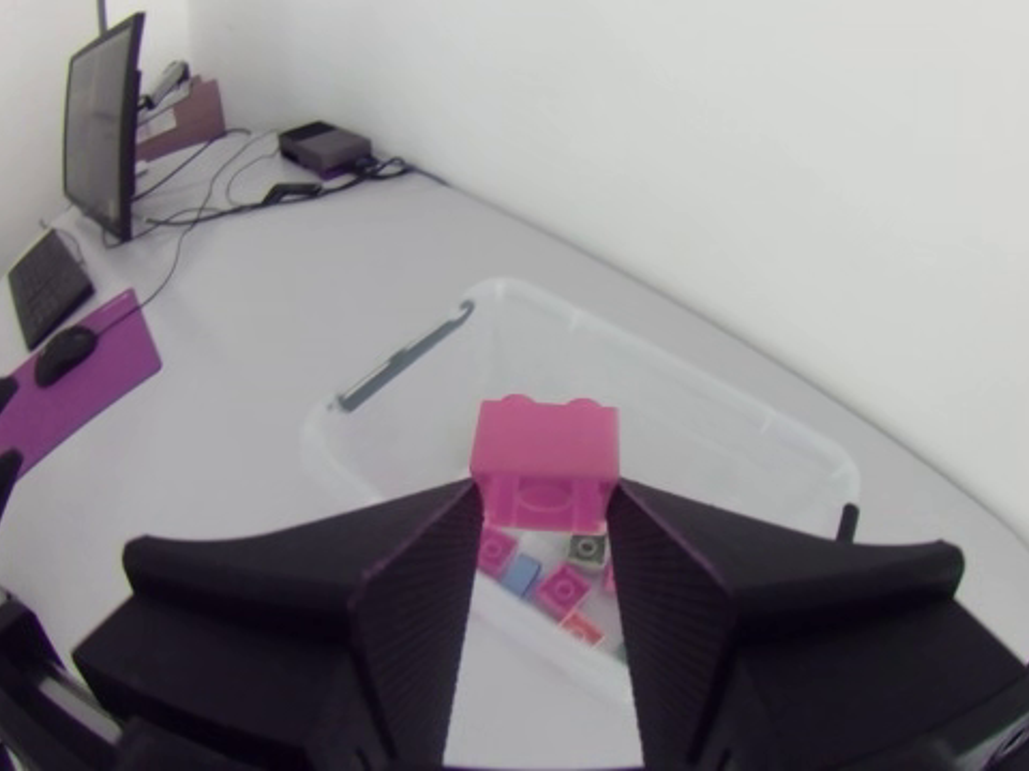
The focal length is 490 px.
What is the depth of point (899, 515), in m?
0.423
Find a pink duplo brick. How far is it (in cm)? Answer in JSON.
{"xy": [543, 457], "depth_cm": 10.1}
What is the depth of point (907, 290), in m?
0.423
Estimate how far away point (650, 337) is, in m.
0.581
